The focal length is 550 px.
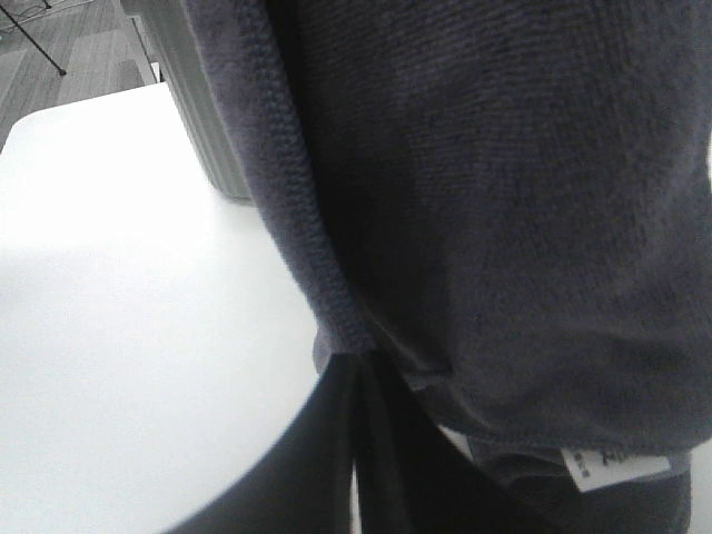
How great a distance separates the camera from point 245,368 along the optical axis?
33.3 cm

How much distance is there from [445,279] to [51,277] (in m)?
0.38

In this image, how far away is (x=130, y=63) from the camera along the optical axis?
250.9 cm

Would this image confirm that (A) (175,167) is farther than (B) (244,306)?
Yes

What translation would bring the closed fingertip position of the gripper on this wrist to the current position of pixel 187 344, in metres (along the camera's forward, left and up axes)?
(0.232, 0.107, -0.030)

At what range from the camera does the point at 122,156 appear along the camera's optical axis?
51.4 cm

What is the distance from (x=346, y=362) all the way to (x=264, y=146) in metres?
0.04

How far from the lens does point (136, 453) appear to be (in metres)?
0.30

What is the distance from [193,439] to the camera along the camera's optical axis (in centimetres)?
30.6

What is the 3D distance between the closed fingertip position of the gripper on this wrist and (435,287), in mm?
28

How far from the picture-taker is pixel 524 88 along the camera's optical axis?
9.1 cm

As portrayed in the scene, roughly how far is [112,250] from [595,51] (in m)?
0.41

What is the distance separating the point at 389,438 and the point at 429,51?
63 millimetres

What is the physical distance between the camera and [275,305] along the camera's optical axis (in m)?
0.37

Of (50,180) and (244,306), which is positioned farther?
(50,180)

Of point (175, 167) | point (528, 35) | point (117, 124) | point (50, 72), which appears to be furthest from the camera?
point (50, 72)

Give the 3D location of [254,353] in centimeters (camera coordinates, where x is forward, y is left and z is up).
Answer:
(34.1, 6.2, -6.5)

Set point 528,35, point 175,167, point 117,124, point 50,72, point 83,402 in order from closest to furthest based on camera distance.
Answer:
point 528,35 → point 83,402 → point 175,167 → point 117,124 → point 50,72

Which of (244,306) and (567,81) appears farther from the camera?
(244,306)

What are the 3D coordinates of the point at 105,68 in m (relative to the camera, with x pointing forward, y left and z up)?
(2.516, 1.123, 0.803)

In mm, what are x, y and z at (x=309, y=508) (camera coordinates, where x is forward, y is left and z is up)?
(64, 5, -30)

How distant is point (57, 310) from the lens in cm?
39.0

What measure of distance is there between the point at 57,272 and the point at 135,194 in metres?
0.09

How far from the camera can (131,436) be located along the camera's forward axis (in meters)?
0.31

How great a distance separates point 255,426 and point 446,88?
0.834 feet

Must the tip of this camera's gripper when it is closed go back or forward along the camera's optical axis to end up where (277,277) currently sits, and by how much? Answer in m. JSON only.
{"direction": "forward", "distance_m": 0.263}

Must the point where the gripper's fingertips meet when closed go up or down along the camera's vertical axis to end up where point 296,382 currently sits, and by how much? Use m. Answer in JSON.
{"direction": "down", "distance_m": 0.047}
